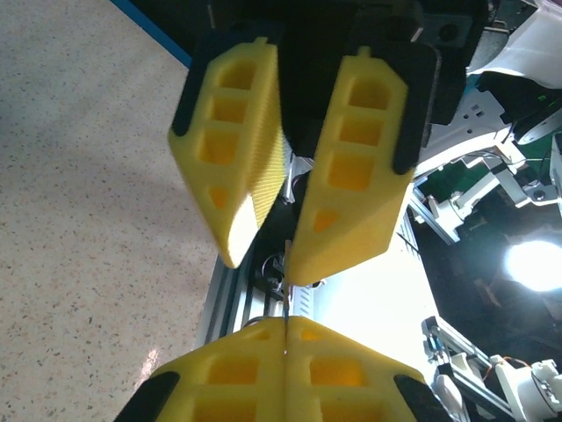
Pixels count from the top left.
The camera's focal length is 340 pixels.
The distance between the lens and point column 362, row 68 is 3.7 inches.
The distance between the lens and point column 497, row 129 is 15.1 inches.
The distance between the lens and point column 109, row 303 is 11.8 inches.
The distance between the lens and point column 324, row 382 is 2.8 inches.
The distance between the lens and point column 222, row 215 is 3.4 inches.
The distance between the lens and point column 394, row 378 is 2.4 inches.
